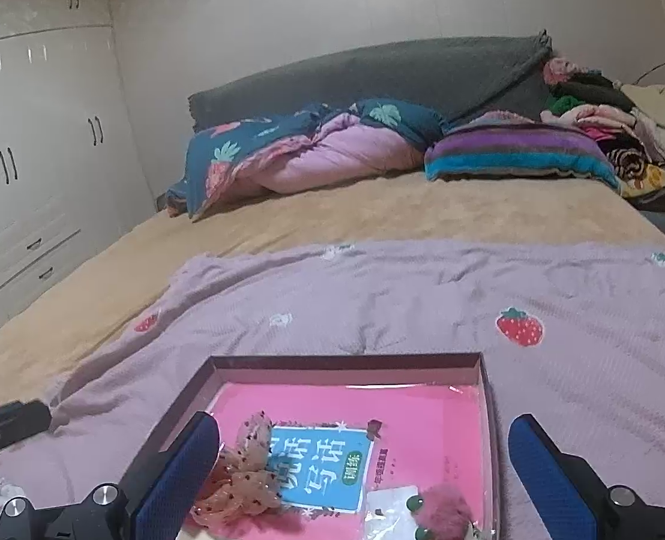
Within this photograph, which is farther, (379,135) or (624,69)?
(624,69)

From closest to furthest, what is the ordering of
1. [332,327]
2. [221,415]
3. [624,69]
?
1. [221,415]
2. [332,327]
3. [624,69]

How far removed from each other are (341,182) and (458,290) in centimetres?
88.8

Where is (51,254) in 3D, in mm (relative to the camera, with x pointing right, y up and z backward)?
(-1822, 167, -1881)

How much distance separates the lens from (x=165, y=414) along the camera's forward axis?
0.33m

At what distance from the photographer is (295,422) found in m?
0.34

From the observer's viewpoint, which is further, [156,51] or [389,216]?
[156,51]

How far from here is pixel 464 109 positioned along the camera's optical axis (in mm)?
1720

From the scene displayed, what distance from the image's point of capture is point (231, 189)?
133.9 cm

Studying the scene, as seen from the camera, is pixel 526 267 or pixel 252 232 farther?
pixel 252 232

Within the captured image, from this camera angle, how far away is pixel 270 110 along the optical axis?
2032 millimetres

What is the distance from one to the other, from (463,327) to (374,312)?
12.0cm

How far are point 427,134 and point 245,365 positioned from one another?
1091mm

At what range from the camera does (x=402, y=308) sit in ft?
1.55

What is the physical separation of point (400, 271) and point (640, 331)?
0.36m

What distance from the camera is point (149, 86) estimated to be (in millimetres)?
2353

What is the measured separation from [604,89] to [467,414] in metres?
1.78

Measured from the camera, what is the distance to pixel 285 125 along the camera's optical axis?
51.75 inches

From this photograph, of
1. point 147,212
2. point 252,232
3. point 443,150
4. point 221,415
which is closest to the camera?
point 221,415

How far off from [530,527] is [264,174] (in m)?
1.28

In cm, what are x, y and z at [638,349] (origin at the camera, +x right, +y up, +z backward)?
(33.1, -7.5, -29.2)

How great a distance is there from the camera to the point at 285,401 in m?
0.37

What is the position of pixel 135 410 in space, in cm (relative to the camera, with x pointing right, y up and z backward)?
(-24.9, -16.4, -38.8)
